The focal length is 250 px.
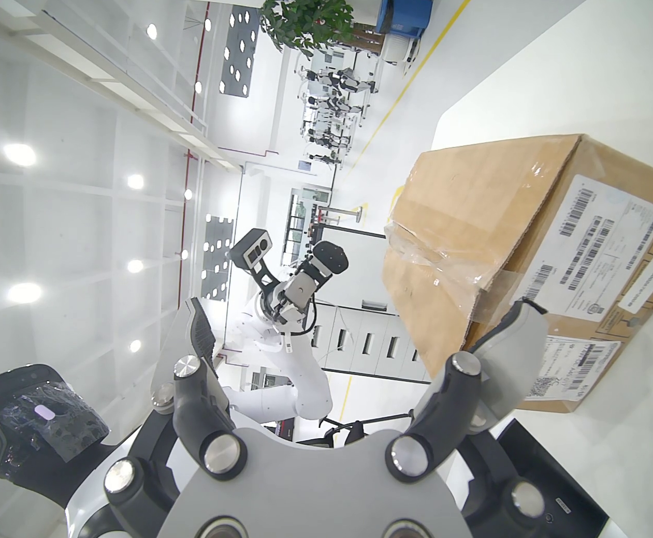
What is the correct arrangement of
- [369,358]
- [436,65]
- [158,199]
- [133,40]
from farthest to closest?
[158,199] > [133,40] > [436,65] > [369,358]

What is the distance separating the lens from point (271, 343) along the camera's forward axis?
0.524m

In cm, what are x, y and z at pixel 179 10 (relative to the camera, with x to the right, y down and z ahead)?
(-274.4, -483.0, 432.1)

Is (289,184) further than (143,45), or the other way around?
(289,184)

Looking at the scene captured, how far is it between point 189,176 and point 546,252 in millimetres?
6859

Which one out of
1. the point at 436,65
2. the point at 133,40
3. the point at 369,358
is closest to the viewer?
the point at 369,358

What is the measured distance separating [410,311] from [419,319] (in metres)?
0.029

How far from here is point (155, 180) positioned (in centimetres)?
488.1

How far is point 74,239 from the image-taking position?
11.805 feet

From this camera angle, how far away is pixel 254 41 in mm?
5376

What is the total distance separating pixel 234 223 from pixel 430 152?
6203mm

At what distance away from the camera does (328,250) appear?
0.402 m

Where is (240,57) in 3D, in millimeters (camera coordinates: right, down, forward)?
(-1922, -4744, 5460)

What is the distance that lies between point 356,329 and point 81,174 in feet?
15.652

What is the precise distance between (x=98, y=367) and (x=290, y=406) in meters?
5.245

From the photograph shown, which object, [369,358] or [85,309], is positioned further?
[85,309]

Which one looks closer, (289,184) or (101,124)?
(101,124)

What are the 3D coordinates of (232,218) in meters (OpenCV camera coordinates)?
(-2.244, -1.175, 6.077)

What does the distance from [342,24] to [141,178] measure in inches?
168.44

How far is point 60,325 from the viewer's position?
3.508 metres

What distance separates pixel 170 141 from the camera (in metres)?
5.137

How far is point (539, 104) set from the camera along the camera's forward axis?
1.253 feet

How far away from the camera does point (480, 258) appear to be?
0.216 meters
